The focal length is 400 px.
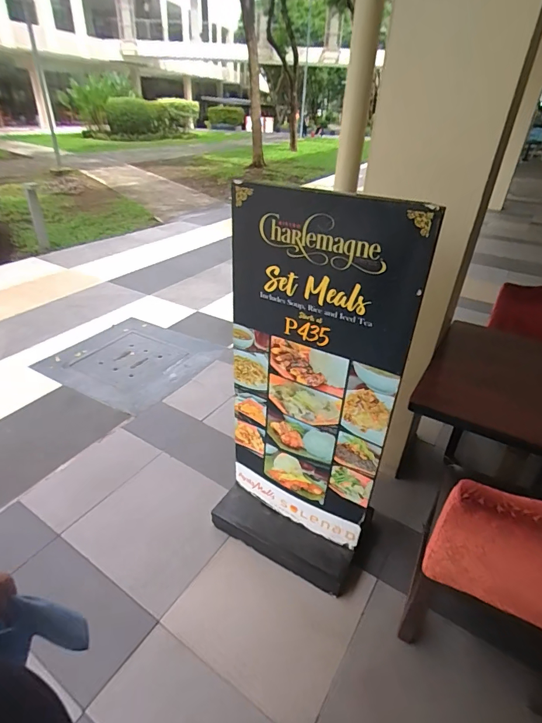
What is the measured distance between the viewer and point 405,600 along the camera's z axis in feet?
4.855

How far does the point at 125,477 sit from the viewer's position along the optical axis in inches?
77.18

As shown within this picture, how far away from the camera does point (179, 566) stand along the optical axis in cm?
161.3

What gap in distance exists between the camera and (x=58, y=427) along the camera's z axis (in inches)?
89.32

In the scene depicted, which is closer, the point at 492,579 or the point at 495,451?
the point at 492,579

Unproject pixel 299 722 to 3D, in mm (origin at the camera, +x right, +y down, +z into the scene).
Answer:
(87, 1110, 1216)

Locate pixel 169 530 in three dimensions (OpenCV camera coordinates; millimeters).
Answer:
(-446, 739, 1731)

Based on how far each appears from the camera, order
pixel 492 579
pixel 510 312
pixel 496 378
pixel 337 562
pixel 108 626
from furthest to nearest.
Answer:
pixel 510 312, pixel 496 378, pixel 337 562, pixel 108 626, pixel 492 579

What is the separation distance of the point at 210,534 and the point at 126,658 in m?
0.525

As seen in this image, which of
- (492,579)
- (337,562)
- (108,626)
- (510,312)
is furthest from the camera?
(510,312)

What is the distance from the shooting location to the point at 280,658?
1374 millimetres

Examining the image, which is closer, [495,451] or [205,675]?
[205,675]

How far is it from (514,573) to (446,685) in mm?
560

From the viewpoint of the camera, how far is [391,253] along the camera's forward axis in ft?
3.455

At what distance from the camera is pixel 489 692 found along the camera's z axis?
1216mm

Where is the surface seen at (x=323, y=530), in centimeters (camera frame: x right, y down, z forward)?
(21.5, 68.7, 160.9)

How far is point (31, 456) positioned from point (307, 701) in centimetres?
173.6

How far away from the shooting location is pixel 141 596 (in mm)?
1495

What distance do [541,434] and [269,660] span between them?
4.351 feet

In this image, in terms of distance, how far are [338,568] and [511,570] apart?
2.362ft

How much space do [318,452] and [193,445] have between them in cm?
102.8

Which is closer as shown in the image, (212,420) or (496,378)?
(496,378)

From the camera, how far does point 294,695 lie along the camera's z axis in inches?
50.36
